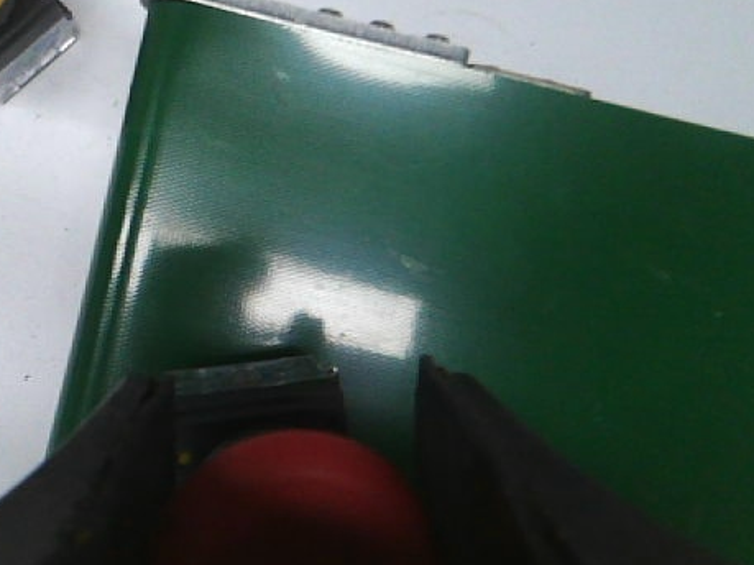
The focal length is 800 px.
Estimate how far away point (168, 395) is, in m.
0.121
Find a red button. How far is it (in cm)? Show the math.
Location: (293, 552)
Opposite edges: (156, 552), (431, 552)
Apparent size = 431 − 156 = 275 px
Physical size ≈ 3.7 cm
Distance from the camera = focal length × physical size / apparent size = 800 × 3.7 / 275 = 10.8 cm
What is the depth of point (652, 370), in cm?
20.1
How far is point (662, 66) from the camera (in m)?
0.279
